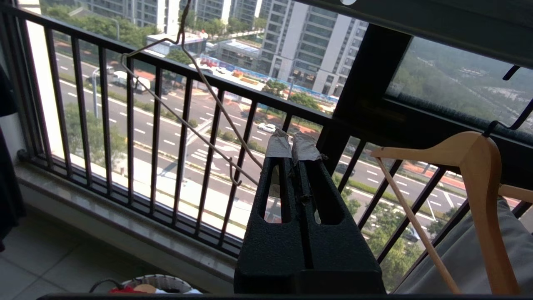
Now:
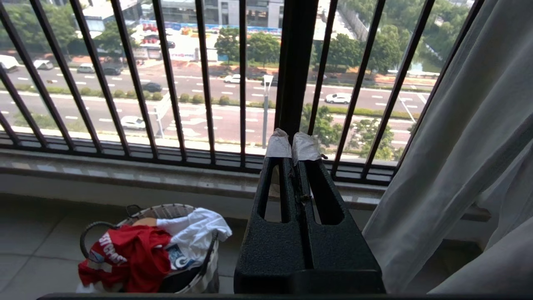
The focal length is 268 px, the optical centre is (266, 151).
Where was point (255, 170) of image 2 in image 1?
hidden
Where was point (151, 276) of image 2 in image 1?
out of view
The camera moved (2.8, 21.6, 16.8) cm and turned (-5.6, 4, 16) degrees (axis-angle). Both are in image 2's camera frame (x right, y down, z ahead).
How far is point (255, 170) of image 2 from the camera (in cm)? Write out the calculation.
In image 1: hidden, so can't triangulate
Estimated depth ≈ 115.3 cm
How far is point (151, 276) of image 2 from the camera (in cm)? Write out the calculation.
In image 1: out of view, so can't triangulate
Estimated depth ≈ 70.7 cm
